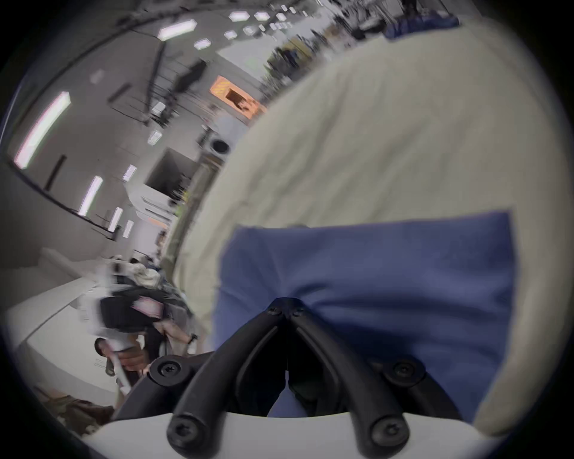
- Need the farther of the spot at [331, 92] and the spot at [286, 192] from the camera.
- The spot at [331, 92].
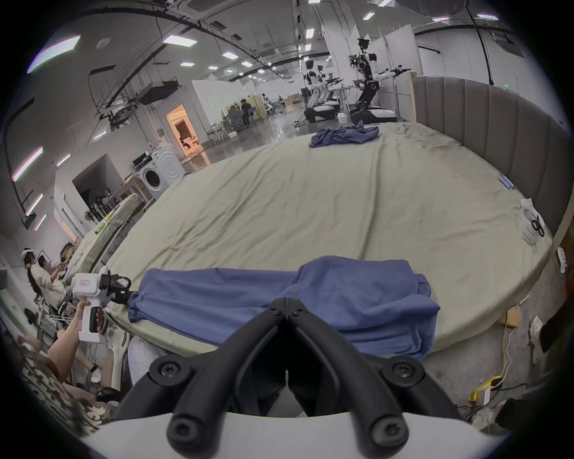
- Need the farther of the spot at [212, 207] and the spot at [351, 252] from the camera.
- The spot at [212, 207].
